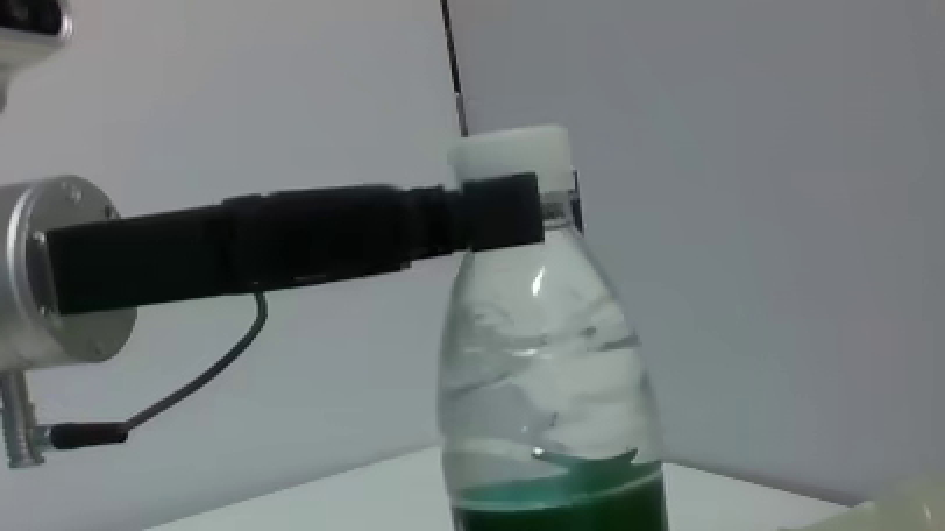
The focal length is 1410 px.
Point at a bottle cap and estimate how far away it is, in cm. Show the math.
Pixel: (538, 152)
Edges: (453, 168), (571, 157)
Size in pixels = sqrt((571 - 453)^2 + (168 - 157)^2) = 119 px
Physical size: about 3.1 cm
Distance from the camera = focal length * physical size / size in pixels = 1410 * 3.1 / 119 = 36.7 cm
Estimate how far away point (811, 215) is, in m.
0.66
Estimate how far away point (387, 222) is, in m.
0.37
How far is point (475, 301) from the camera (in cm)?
37.5
